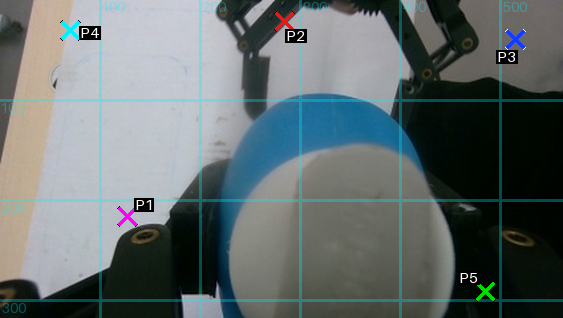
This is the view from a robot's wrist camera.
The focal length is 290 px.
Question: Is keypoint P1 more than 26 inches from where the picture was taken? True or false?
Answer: false

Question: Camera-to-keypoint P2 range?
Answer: 7.0 inches

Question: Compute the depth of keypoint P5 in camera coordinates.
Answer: 2.6 inches

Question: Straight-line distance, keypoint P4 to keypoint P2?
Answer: 16.8 inches

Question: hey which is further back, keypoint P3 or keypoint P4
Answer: keypoint P3

